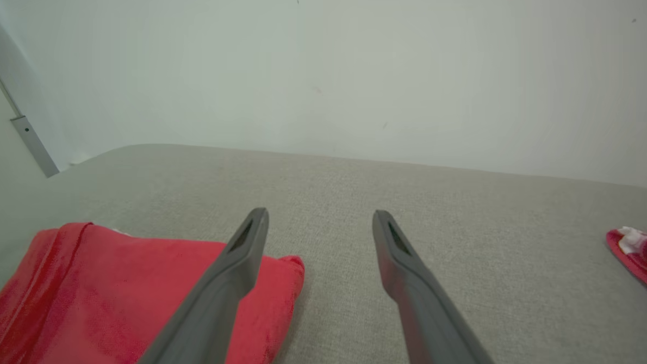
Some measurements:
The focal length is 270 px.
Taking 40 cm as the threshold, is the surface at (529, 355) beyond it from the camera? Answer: no
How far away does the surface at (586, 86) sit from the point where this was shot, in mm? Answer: about 439 mm
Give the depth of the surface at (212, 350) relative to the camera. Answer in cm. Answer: about 6 cm
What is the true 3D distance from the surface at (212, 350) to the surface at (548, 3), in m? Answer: about 0.60 m
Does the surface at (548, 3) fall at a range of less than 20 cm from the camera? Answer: no
